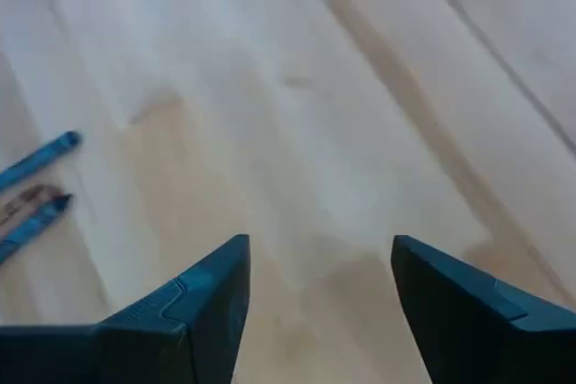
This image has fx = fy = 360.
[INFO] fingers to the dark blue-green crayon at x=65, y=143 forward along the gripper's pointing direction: 10.8 centimeters.
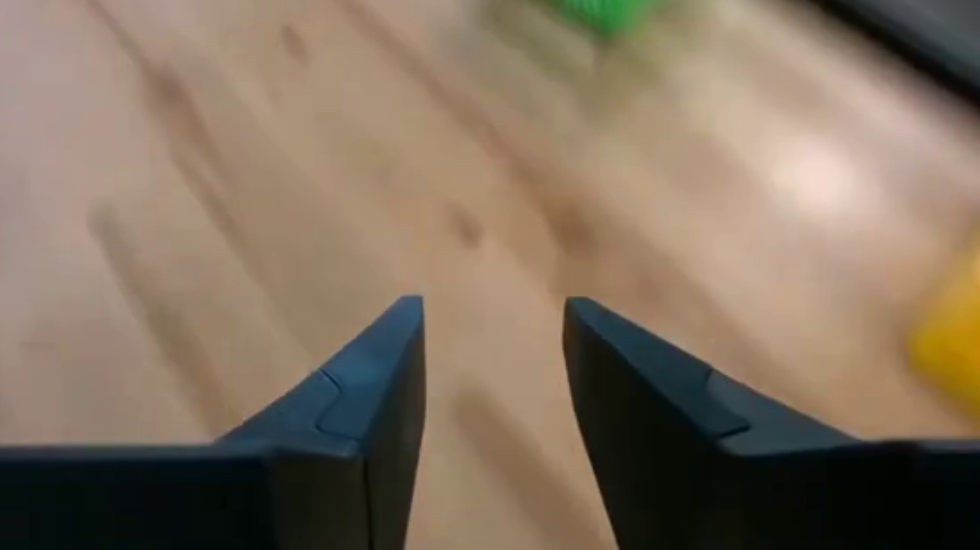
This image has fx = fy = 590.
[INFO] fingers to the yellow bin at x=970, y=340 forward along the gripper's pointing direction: 8.9 centimeters.
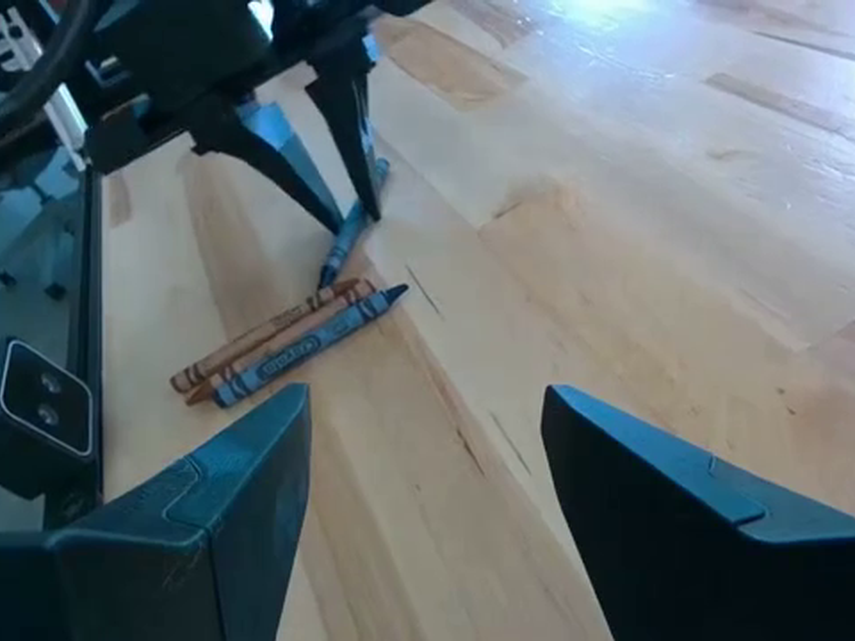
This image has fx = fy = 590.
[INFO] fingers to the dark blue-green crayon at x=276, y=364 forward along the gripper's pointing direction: 12.5 centimeters.
